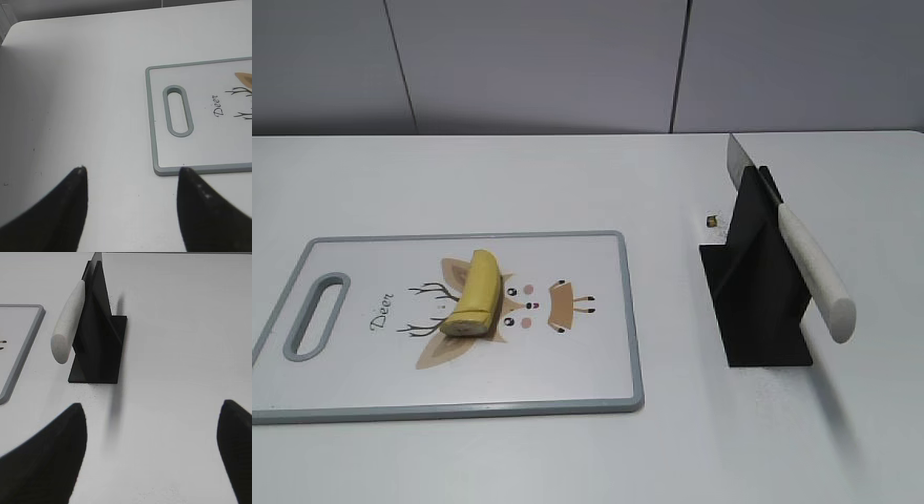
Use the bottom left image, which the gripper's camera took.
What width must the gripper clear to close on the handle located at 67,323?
2.5 cm
